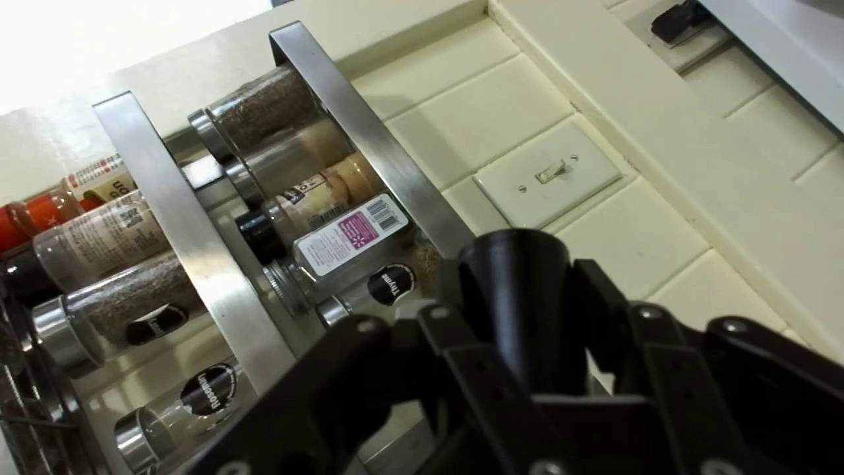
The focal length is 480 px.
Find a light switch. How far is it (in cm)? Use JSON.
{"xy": [548, 175], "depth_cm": 41.0}
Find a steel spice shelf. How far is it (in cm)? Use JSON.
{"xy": [372, 141], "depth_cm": 31.1}
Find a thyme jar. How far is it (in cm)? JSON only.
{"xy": [392, 284], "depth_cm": 30.3}
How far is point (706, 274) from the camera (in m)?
0.391
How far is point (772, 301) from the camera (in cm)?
38.0
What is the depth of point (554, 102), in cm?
45.1
